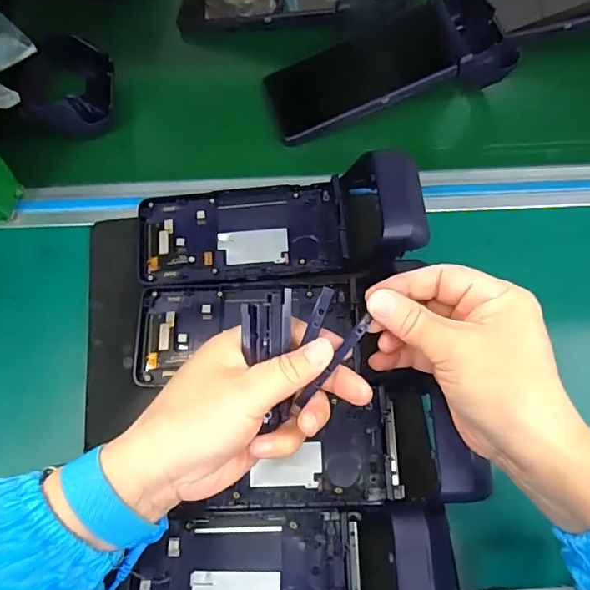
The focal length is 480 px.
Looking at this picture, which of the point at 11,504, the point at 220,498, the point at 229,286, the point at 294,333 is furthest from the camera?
the point at 229,286

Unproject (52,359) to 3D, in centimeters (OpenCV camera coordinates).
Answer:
(-18.8, 5.1, 36.7)

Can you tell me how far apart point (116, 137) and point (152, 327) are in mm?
222

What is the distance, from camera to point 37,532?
8.00 inches

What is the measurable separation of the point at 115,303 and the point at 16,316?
0.078 metres

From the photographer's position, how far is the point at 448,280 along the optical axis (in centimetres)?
25.2

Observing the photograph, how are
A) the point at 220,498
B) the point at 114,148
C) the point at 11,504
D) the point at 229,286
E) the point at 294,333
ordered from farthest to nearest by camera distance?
the point at 114,148, the point at 229,286, the point at 220,498, the point at 294,333, the point at 11,504

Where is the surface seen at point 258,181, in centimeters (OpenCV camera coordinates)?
(-3.1, -9.5, 42.4)

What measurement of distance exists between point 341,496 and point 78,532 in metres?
0.163

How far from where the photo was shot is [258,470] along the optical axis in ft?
1.044

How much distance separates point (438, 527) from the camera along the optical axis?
0.270m

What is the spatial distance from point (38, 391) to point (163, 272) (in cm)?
13.2

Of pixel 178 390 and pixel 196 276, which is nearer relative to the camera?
pixel 178 390

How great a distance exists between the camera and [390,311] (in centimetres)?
24.7

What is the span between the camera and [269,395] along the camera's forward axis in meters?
0.230

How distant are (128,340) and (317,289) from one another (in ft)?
0.492

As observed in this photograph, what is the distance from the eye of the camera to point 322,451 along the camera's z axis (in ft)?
1.049

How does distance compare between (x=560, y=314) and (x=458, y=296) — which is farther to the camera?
(x=560, y=314)

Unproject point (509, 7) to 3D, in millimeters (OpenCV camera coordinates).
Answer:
(322, -426, 766)

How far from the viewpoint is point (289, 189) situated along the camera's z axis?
1.347 feet

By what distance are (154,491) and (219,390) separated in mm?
58

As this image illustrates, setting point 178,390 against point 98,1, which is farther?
point 98,1

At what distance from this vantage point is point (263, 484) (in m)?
0.311
